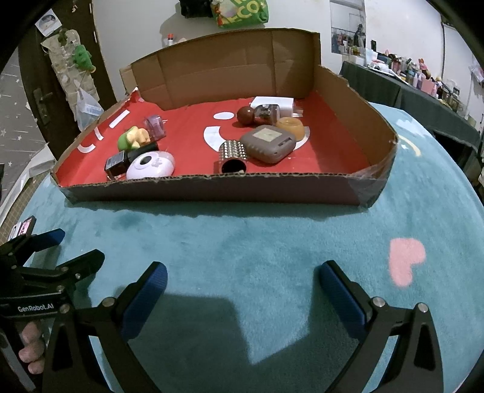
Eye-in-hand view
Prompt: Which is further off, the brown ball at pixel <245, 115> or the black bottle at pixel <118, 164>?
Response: The brown ball is farther.

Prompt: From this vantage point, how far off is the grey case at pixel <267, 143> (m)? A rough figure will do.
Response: Depth: 0.16 m.

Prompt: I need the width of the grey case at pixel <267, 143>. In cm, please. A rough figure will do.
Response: I'd say 5 cm.

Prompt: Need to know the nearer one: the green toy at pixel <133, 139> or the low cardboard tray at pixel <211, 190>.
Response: Closer: the low cardboard tray

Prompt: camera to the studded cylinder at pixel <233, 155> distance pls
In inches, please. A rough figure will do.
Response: Roughly 6 in.

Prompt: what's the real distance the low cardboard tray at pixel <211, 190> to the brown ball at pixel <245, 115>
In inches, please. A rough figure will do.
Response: About 5 in.

